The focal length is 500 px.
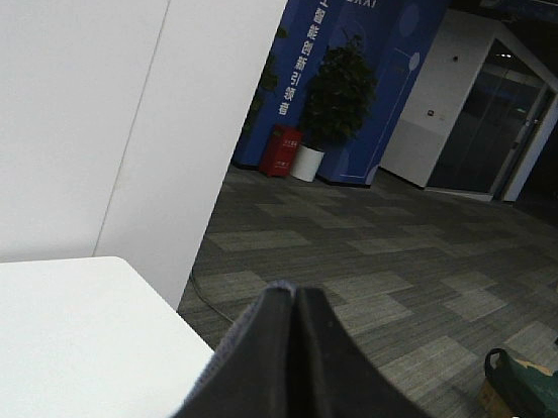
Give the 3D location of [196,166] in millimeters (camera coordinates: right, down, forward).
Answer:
(-238, -124, 1442)

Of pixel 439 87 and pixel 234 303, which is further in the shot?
pixel 439 87

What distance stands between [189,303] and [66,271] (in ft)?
4.652

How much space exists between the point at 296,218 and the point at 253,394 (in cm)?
434.5

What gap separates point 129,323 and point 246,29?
809 millimetres

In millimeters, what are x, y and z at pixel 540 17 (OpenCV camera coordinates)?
(3342, -2451, 6302)

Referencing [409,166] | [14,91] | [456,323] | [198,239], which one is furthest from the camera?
[409,166]

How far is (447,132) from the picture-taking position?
6.932 meters

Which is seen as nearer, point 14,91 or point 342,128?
point 14,91

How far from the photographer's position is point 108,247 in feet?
4.387

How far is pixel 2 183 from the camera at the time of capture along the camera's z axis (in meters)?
1.039

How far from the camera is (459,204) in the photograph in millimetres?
7420

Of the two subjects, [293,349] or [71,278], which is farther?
[71,278]

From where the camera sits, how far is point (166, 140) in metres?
1.309

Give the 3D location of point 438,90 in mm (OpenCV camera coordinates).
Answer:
(2262, -1688, 7023)

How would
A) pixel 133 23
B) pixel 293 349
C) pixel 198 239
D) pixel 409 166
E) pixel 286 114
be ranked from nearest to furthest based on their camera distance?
pixel 293 349 < pixel 133 23 < pixel 198 239 < pixel 286 114 < pixel 409 166

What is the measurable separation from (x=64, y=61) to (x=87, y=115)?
0.437 ft

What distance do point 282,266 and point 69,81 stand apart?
2.445 m

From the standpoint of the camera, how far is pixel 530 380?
239.6 centimetres

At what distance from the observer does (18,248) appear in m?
1.139

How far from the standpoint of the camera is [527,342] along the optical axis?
3563 mm

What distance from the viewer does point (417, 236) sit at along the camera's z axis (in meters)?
5.169

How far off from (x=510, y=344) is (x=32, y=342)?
10.844 ft
